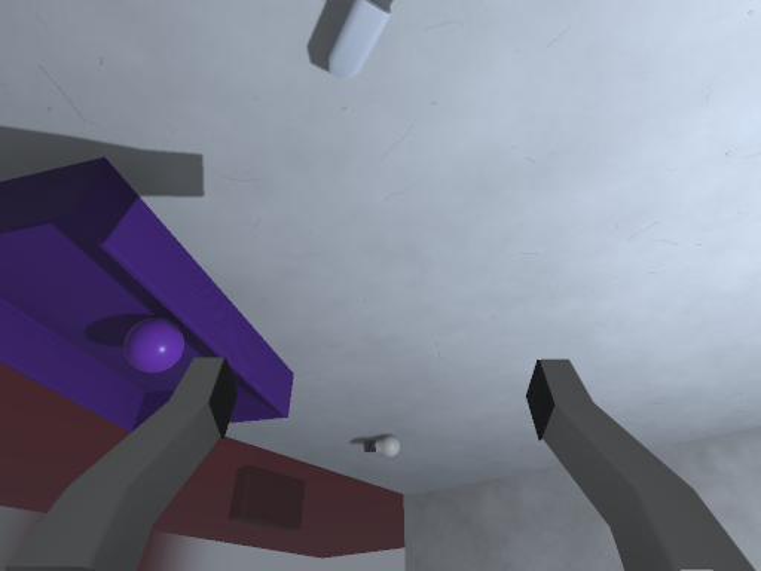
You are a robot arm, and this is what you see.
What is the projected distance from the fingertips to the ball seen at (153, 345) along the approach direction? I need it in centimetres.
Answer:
Roughly 12.7 cm
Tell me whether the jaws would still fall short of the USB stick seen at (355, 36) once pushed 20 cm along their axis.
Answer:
No
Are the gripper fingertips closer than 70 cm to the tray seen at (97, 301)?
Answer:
Yes
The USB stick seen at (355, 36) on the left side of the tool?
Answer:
Yes
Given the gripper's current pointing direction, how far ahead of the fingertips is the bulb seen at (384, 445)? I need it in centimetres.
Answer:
Roughly 20.3 cm
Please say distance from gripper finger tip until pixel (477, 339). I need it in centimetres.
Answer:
Roughly 24.1 cm
